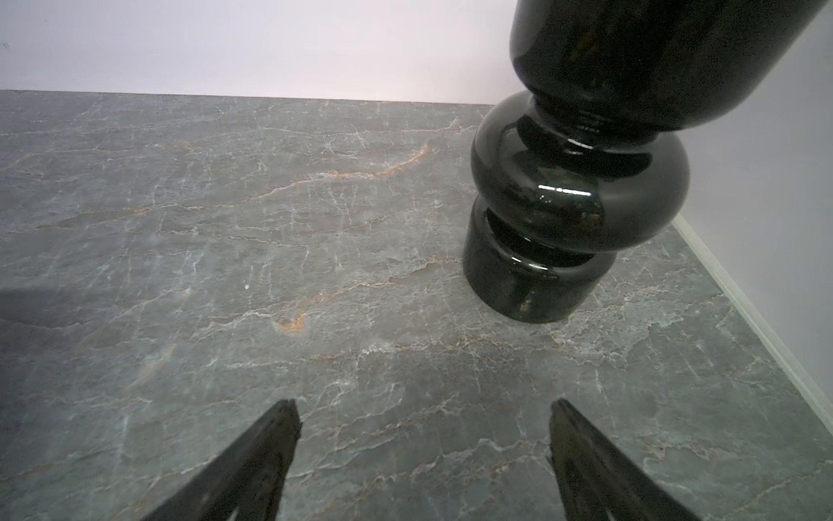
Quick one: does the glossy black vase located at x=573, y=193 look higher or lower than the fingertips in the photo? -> Higher
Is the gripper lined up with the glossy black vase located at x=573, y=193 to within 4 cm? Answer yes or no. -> No
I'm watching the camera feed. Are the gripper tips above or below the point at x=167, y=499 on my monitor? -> Above
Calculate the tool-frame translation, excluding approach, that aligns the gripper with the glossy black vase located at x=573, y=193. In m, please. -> 0.064 right, 0.054 up
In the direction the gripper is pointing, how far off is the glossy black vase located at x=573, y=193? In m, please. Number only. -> 0.059
